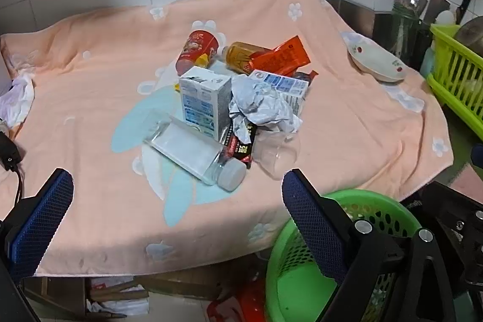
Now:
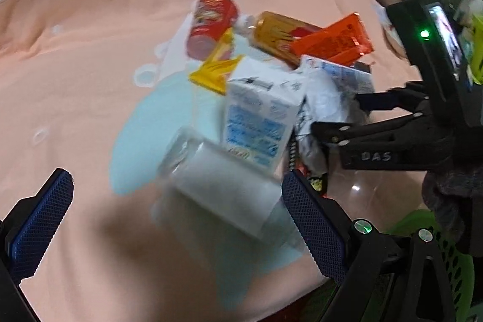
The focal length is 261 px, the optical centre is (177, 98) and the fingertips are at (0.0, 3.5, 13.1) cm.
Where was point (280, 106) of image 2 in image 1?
[206, 91]
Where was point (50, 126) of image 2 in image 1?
[76, 115]
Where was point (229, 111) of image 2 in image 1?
[183, 98]
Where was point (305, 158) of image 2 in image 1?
[235, 131]
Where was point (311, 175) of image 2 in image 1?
[240, 143]
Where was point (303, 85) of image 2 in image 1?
[225, 80]
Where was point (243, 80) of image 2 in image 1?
[188, 77]
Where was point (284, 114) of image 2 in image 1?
[209, 97]
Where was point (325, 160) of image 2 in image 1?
[248, 133]
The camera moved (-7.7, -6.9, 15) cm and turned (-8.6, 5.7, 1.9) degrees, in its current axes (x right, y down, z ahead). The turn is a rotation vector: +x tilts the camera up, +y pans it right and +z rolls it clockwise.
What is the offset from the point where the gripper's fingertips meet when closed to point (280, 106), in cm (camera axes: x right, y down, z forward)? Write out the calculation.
In image 1: (206, 91)
Lens distortion: small
With the camera's turn undone = (206, 91) rotated by (8.6, -5.7, -1.9) degrees = (179, 51)
Parallax in x = 179 - 280 = -101 px
Pixels from centre = 179 - 177 = 2 px
Depth = (focal length × move right - pixels from centre × move ahead) / parallax = (261 × (-7.7) - 2 × 15) / (-101) = (-2009.7 - 30) / (-101) = -2039.7 / (-101) = 20.2 cm
Right of the camera ≈ 8.4 cm
Down from the camera ≈ 0.7 cm
From the fingertips = (right, down, depth) - fingertips = (8.4, 0.7, 20.2) - (0.0, 3.5, 13.1) = (8.4, -2.8, 7.1) cm
Between the fingers? no
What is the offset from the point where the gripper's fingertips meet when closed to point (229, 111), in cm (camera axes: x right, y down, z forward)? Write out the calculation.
In image 1: (183, 98)
Lens distortion: small
With the camera's turn undone = (183, 98) rotated by (8.6, -5.7, -1.9) degrees = (156, 59)
Parallax in x = 156 - 229 = -73 px
Pixels from centre = 156 - 177 = -21 px
Depth = (focal length × move right - pixels from centre × move ahead) / parallax = (261 × (-7.7) - (-21) × 15) / (-73) = (-2009.7 - (-315)) / (-73) = -1694.7 / (-73) = 23.2 cm
Right of the camera = (x - centre x) × depth / focal length = (229 - 177) × 23.2 / 261 = 4.6 cm
Down from the camera = (y - centre y) × depth / focal length = (111 - 98) × 23.2 / 261 = 1.2 cm
From the fingertips = (right, down, depth) - fingertips = (4.6, 1.2, 23.2) - (0.0, 3.5, 13.1) = (4.6, -2.3, 10.1) cm
Between the fingers? no
